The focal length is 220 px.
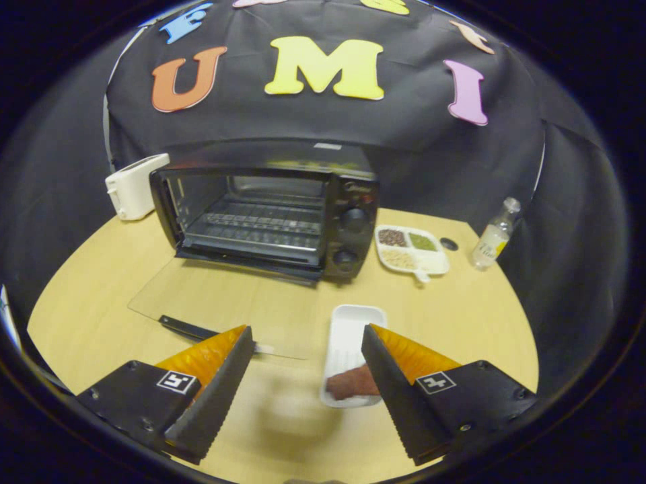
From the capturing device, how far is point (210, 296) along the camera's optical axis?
0.982 ft

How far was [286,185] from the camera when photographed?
500 millimetres

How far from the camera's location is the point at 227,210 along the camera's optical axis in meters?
0.43

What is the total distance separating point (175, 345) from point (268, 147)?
1.364 ft

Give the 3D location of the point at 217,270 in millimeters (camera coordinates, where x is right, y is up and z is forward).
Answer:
(-188, -58, 352)

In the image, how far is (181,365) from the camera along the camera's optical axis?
73 millimetres

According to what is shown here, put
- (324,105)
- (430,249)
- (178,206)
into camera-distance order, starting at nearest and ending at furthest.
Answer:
(178,206) < (430,249) < (324,105)

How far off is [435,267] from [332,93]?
609mm

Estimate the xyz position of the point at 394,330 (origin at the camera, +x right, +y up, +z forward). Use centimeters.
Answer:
(10.6, -14.6, 27.8)

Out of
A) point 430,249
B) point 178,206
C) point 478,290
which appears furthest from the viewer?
point 430,249

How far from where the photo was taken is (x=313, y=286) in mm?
346

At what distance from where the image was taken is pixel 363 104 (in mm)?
514

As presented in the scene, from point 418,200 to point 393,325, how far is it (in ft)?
1.84

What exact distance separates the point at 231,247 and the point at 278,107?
0.51 metres

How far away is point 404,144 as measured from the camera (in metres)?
0.58

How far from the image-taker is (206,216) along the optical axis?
1.322 feet

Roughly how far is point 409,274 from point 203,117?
79.2 centimetres

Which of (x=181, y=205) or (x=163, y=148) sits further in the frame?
(x=163, y=148)

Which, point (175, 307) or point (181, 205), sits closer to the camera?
point (175, 307)

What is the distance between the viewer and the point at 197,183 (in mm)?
355

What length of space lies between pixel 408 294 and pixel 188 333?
338 millimetres

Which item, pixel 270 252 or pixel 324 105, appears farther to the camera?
pixel 324 105

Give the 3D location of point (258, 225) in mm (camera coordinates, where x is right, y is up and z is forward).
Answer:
(-125, 37, 409)
